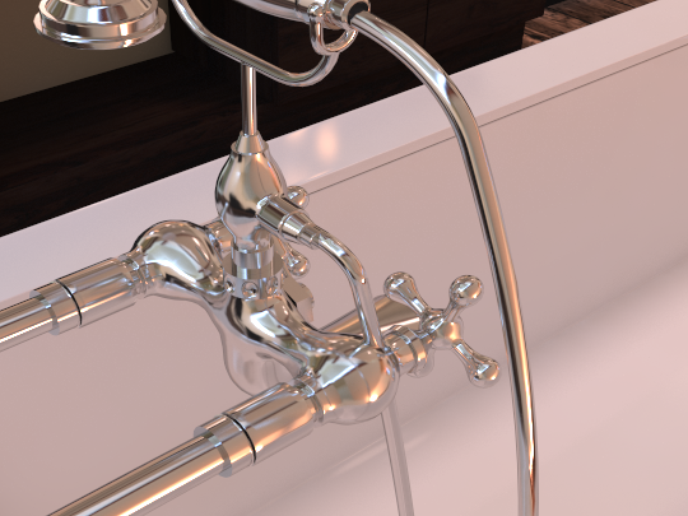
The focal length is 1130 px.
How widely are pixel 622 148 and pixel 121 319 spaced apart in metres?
0.74

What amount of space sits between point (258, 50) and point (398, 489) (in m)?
1.66

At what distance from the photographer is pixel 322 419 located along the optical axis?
58 centimetres

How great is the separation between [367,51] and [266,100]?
248 mm

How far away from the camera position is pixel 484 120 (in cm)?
122

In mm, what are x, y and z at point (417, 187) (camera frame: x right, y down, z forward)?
(78, -74, 1196)

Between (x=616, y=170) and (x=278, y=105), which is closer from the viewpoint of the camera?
(x=616, y=170)

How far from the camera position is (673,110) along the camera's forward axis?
149 centimetres

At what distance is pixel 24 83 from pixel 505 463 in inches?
55.9

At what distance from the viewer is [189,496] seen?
1167 mm

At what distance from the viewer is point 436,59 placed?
2579 millimetres

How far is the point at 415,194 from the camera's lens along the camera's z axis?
1201 mm

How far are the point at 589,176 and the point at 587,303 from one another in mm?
202

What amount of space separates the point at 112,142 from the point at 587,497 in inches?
47.7

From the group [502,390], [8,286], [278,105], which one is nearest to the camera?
[8,286]

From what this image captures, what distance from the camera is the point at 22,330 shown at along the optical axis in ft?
2.06

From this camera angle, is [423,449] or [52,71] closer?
[423,449]

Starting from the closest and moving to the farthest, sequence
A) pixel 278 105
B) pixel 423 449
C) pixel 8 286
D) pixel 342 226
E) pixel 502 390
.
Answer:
1. pixel 8 286
2. pixel 342 226
3. pixel 423 449
4. pixel 502 390
5. pixel 278 105

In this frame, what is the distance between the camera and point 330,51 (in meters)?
0.49

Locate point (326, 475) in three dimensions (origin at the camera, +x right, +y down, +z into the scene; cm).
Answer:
(-2, 25, 128)

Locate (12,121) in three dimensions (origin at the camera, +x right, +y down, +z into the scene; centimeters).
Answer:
(-63, -26, 217)

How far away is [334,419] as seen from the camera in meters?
0.59
